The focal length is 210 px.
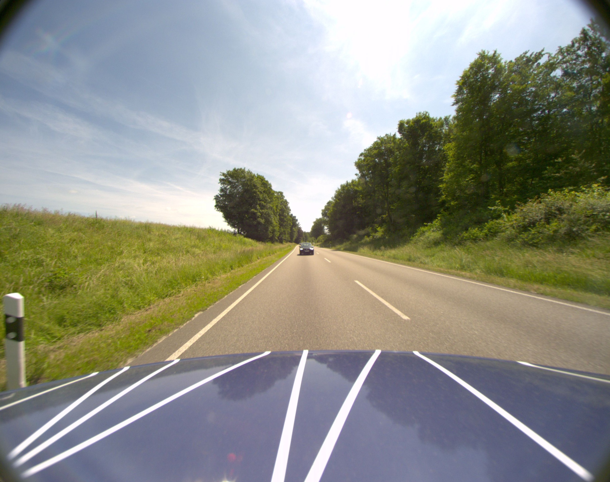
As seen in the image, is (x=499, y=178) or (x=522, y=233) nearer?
(x=522, y=233)

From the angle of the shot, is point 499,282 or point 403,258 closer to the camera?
point 499,282

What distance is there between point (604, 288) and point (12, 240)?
1862 centimetres

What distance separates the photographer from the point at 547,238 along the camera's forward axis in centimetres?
1046

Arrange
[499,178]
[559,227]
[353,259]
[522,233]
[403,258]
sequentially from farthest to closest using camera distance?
1. [499,178]
2. [353,259]
3. [403,258]
4. [522,233]
5. [559,227]

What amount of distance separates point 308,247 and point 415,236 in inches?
504

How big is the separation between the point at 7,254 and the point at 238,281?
697 cm

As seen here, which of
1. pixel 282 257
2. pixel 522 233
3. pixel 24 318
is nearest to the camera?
pixel 24 318

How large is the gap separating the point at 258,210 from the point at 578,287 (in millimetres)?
39459

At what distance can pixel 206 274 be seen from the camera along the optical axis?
9.56 metres

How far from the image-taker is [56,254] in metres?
7.51

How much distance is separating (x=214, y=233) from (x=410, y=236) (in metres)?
24.3

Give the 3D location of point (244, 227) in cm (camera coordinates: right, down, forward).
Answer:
(-1218, -310, 4216)

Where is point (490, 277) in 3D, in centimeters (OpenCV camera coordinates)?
(799, 147, 931)

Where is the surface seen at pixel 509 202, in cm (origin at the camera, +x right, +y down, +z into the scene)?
(1568, -312, 1651)

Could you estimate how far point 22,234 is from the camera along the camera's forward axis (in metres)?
7.77

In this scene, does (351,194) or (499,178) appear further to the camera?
(351,194)

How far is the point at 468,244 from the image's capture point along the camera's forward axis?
1480 centimetres

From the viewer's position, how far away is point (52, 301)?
551cm

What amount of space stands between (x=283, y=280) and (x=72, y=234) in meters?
9.67

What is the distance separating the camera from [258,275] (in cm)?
1084

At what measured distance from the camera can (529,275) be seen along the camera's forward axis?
26.2 ft

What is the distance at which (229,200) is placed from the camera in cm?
4100
